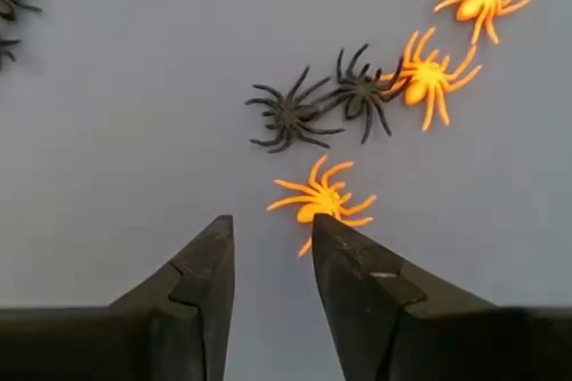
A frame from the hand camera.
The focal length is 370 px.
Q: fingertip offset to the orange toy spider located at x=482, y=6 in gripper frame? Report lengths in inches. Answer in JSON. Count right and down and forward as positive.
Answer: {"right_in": 3.1, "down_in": -2.6, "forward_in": 2.0}
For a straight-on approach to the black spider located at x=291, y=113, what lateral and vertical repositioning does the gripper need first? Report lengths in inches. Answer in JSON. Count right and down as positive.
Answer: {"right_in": 0.4, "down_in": -1.1}
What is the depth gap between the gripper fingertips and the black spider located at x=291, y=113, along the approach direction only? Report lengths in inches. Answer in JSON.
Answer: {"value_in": 1.5}
